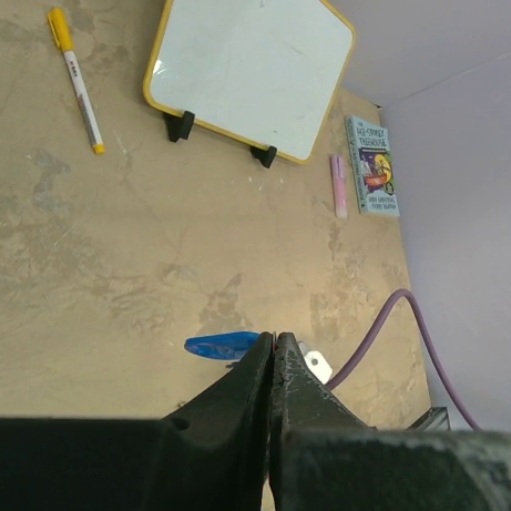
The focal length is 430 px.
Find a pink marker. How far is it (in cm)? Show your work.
Location: (335, 161)
Edges: (336, 155), (342, 219)
Apparent size = sqrt((342 - 336)^2 + (219 - 155)^2) = 64 px
Physical size ≈ 12.0 cm
Depth = focal length * physical size / apparent size = 430 * 12.0 / 64 = 80.6 cm
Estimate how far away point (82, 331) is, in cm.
39.1
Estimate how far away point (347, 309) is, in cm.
75.7
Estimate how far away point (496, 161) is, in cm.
91.0
